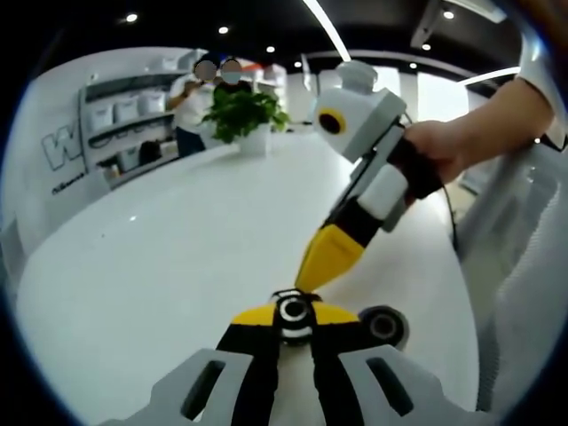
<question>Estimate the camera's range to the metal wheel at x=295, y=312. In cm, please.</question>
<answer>12.0</answer>
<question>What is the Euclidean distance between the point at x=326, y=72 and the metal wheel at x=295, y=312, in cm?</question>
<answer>580.1</answer>
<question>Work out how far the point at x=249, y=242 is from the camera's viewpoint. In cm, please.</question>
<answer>22.5</answer>
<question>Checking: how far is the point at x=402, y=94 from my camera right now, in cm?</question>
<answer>347.3</answer>
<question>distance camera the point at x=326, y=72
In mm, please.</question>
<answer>4055</answer>
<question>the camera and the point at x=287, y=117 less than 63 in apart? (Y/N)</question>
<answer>Y</answer>
